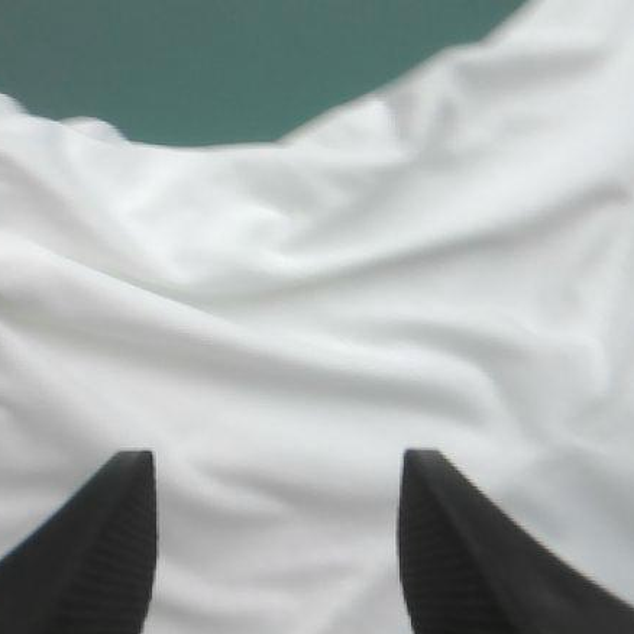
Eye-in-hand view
Q1. Which way, and how far, should the hand shift sideways to be centered on the white cloth seen at [297, 333], in centimeters? Reply in plain English.
A1. Lining my fingers up with the white cloth seen at [297, 333] takes a sideways move of 1.0 centimeters right.

Q2. Looking down the gripper's axis, how far ahead of the tips is the white cloth seen at [297, 333], in centimeters? Reply in plain English.
A2. The approach depth from the fingertips to the white cloth seen at [297, 333] is about 19.7 centimeters.

